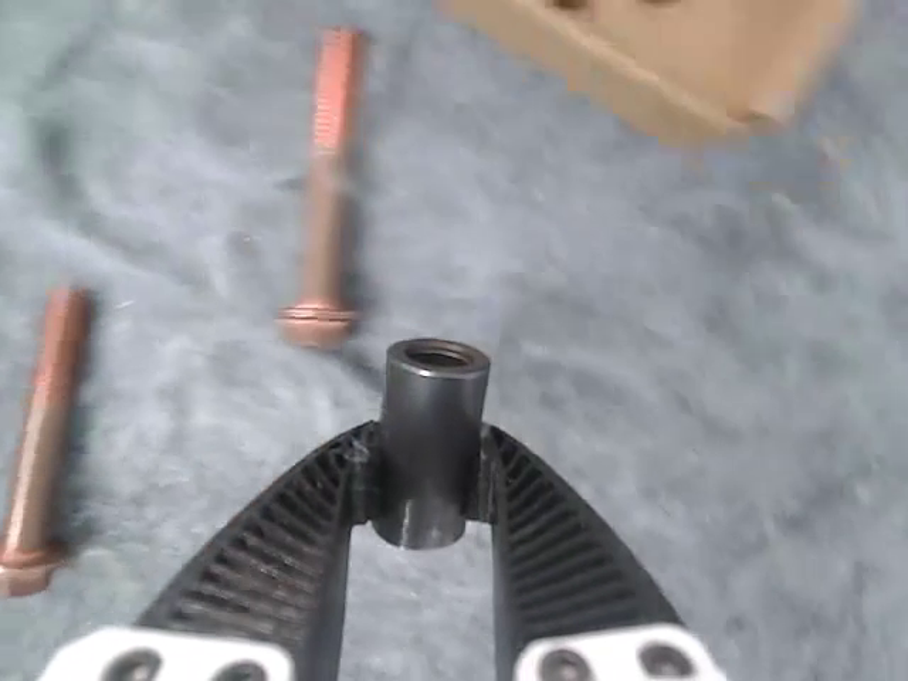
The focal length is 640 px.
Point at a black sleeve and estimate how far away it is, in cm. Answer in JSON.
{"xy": [432, 410], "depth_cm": 10.9}
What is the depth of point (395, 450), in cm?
11.4
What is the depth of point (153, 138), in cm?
15.7
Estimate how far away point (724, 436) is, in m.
0.173
